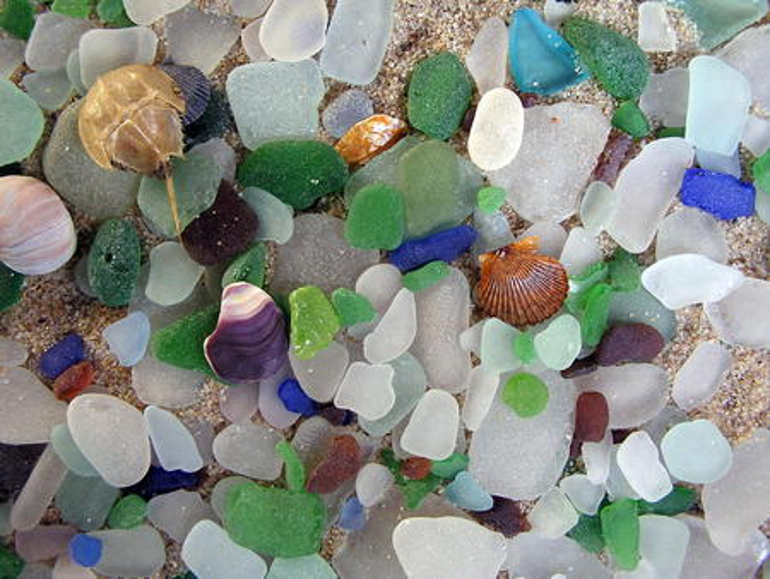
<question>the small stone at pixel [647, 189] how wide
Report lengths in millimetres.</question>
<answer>About 16 millimetres</answer>
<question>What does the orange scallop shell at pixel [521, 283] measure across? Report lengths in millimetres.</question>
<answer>About 25 millimetres</answer>
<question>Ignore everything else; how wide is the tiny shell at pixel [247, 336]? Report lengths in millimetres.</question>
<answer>About 21 millimetres</answer>
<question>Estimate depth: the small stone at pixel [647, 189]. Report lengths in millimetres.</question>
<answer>About 411 millimetres</answer>
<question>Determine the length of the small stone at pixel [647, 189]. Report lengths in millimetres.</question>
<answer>About 34 millimetres</answer>
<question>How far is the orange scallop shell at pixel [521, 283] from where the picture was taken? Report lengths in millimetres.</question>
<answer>About 400 millimetres</answer>
